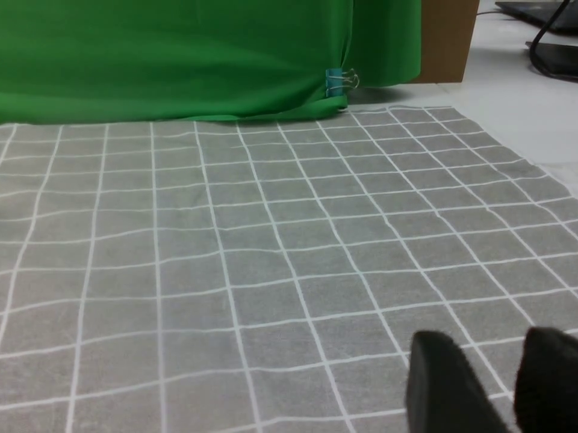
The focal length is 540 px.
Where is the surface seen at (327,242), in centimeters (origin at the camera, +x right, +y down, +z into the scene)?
(2.6, 1.8, 37.2)

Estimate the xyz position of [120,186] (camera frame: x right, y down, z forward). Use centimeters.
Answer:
(-13.2, -2.3, 42.5)

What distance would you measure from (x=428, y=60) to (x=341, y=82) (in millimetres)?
161

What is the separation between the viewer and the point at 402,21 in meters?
0.57

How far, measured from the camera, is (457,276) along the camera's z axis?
0.35 m

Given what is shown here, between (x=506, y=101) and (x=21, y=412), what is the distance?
1.911 feet

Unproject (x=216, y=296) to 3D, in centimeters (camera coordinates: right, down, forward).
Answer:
(-4.2, 4.7, 31.7)

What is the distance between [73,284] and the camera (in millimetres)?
320

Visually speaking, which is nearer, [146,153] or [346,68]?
[146,153]

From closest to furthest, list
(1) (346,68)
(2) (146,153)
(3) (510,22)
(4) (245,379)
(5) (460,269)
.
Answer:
(4) (245,379), (5) (460,269), (2) (146,153), (1) (346,68), (3) (510,22)

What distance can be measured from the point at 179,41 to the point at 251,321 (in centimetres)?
32.9

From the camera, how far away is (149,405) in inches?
9.74

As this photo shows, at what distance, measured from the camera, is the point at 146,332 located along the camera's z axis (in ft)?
0.95

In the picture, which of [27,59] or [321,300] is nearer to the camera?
[321,300]

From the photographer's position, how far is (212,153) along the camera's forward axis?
48.3 cm

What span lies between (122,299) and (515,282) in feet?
0.78

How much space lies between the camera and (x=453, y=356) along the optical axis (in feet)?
0.35

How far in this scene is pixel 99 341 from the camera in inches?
11.04

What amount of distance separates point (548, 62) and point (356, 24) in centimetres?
30.5

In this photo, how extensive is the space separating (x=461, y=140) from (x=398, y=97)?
0.12 meters

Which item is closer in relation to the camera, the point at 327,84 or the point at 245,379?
the point at 245,379

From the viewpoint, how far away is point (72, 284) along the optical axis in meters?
0.32

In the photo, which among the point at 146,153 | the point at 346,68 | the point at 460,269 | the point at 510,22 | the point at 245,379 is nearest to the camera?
the point at 245,379
